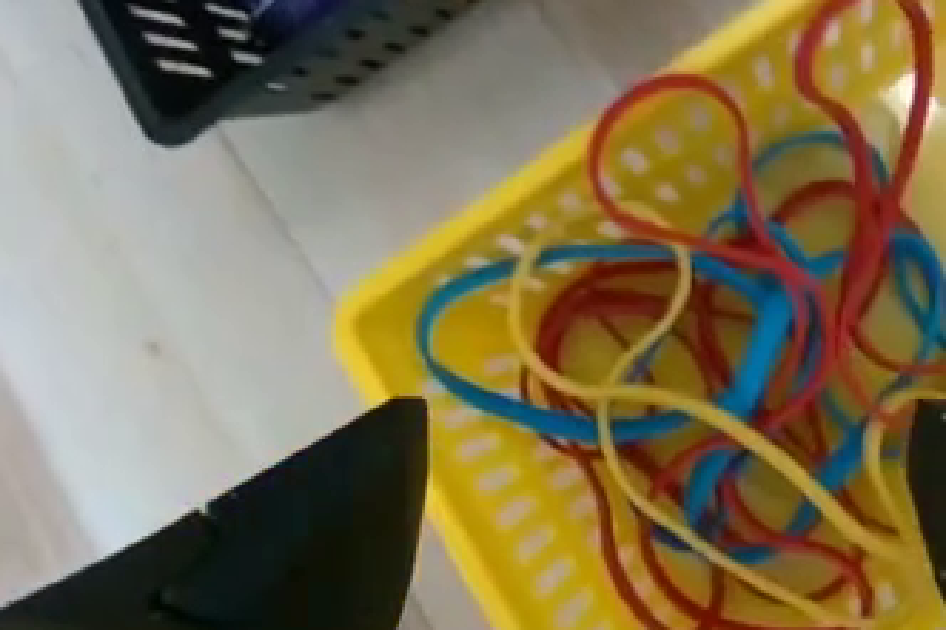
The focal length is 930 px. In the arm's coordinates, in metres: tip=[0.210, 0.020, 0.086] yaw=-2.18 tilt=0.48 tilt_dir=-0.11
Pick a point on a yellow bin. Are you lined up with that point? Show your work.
Yellow bin: pixel (500, 508)
Where the gripper would land: (730, 392)
Error right in the image ≈ -0.042 m
Error up in the image ≈ -0.021 m
Image right, in the arm's axes = (cos(yaw), sin(yaw)) = (cos(-2.18), sin(-2.18)) = (-0.572, -0.820)
Image up, in the arm's axes = (-sin(yaw), cos(yaw)) = (0.820, -0.572)
Move = error right × image right + error up × image up = -0.042 × (-0.572, -0.820) + (-0.021) × (0.820, -0.572) = (0.007, 0.046) m
Target = tip + move = (0.210, 0.020) + (0.007, 0.046) = (0.217, 0.066) m
Length of the move = √(0.007² + 0.046²) = 0.047 m
Lined up (within 0.02 m)? 0.047 ≥ 0.02, so no
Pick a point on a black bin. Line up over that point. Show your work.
Black bin: pixel (386, 1)
Where the gripper would land: (730, 392)
Error right in the image ≈ -0.061 m
Error up in the image ≈ 0.073 m
Image right, in the arm's axes = (cos(yaw), sin(yaw)) = (cos(-2.18), sin(-2.18)) = (-0.572, -0.820)
Image up, in the arm's axes = (-sin(yaw), cos(yaw)) = (0.820, -0.572)
Move = error right × image right + error up × image up = -0.061 × (-0.572, -0.820) + 0.073 × (0.820, -0.572) = (0.095, 0.008) m
Target = tip + move = (0.210, 0.020) + (0.095, 0.008) = (0.305, 0.028) m
Length of the move = √(0.095² + 0.008²) = 0.095 m
Lined up to begin with (within 0.02 m)? 0.095 ≥ 0.02, so no
